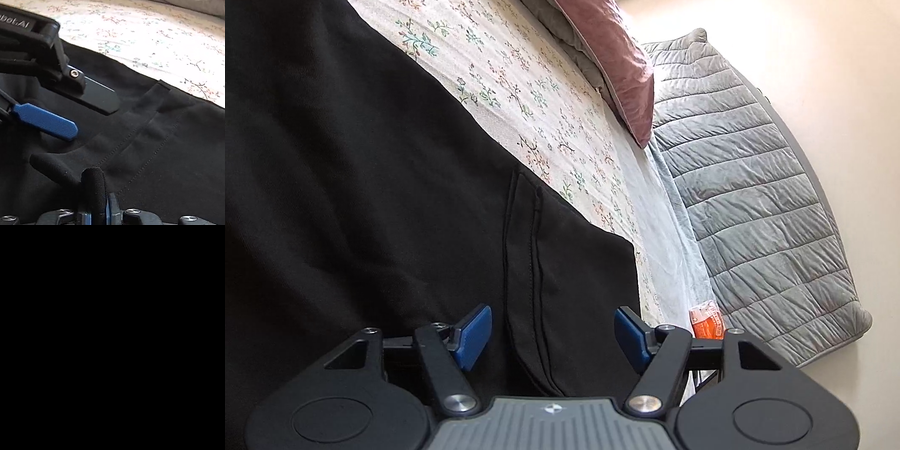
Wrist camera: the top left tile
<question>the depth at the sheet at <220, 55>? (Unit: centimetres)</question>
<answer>Roughly 45 centimetres</answer>
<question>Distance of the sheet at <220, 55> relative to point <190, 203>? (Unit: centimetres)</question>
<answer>Roughly 38 centimetres</answer>
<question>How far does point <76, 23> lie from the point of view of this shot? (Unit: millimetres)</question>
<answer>Roughly 488 millimetres</answer>
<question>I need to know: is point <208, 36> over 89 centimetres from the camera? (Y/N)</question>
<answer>N</answer>
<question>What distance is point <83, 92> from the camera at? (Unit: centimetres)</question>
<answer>Roughly 16 centimetres</answer>
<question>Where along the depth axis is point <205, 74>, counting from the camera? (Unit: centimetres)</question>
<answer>Roughly 36 centimetres</answer>
